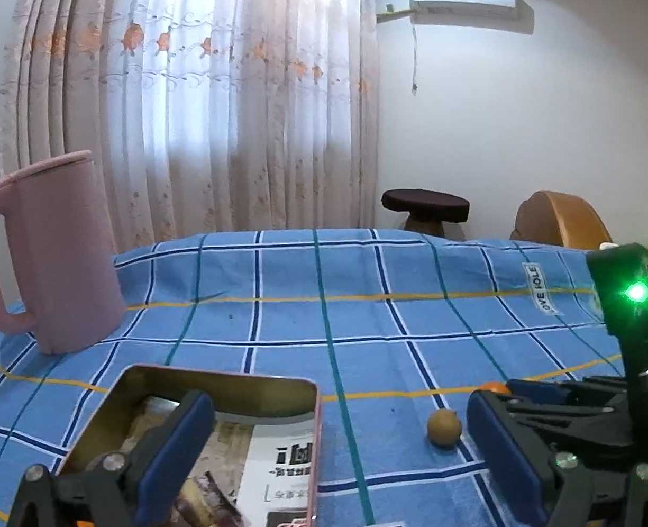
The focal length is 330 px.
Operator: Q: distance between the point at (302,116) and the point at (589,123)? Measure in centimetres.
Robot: 211.9
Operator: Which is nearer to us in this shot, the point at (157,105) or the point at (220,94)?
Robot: point at (157,105)
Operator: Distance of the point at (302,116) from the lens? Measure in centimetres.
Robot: 161.9
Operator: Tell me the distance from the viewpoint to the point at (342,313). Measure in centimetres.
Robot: 35.8
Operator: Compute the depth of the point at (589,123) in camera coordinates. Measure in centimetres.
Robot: 166.3
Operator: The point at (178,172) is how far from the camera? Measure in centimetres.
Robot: 111.2
